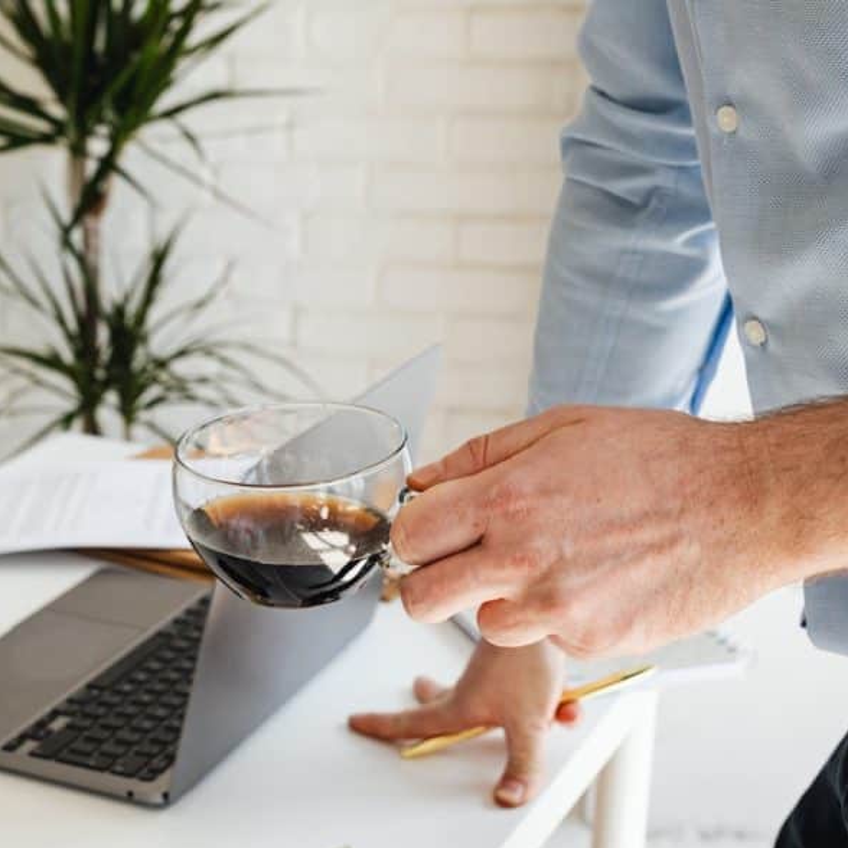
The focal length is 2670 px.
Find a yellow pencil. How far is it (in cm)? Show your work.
Pixel: (567, 697)
Endpoints: (403, 756), (654, 668)
Size in the image = sqrt((654 - 403)^2 + (756 - 668)^2) = 266 px
Real size ≈ 14.0 cm
Distance = focal length * real size / size in the image = 2670 * 14.0 / 266 = 140.5 cm
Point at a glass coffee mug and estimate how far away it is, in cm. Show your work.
Pixel: (293, 498)
Endpoints: (178, 512), (405, 483)
Size in the image = sqrt((405 - 178)^2 + (512 - 483)^2) = 229 px
Real size ≈ 10.4 cm
Distance = focal length * real size / size in the image = 2670 * 10.4 / 229 = 121.3 cm
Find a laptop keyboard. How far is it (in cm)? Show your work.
Pixel: (126, 708)
Endpoints: (56, 760), (211, 600)
Size in the image = sqrt((211 - 56)^2 + (760 - 600)^2) = 223 px
Real size ≈ 12.3 cm
Distance = focal length * real size / size in the image = 2670 * 12.3 / 223 = 147.3 cm
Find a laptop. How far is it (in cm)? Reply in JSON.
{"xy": [139, 671], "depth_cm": 152.7}
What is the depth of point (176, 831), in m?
1.36
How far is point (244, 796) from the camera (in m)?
1.39
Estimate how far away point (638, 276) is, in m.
1.55
